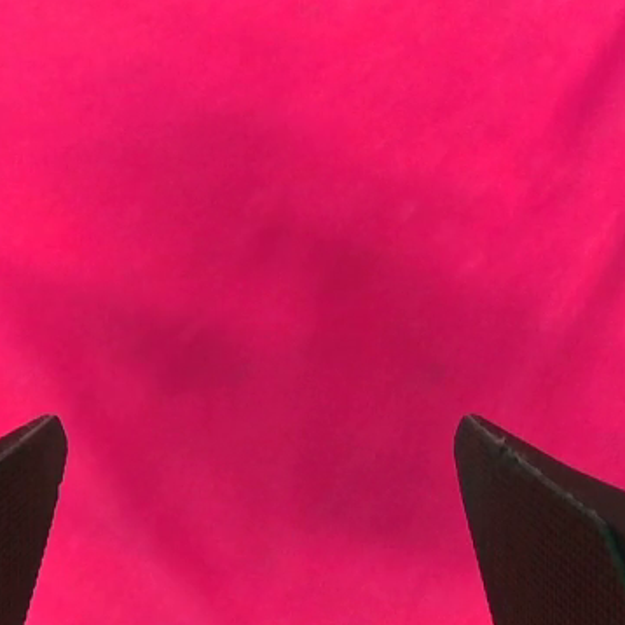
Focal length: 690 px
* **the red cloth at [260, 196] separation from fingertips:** 3.5 in.
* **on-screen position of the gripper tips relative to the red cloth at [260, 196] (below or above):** Below.
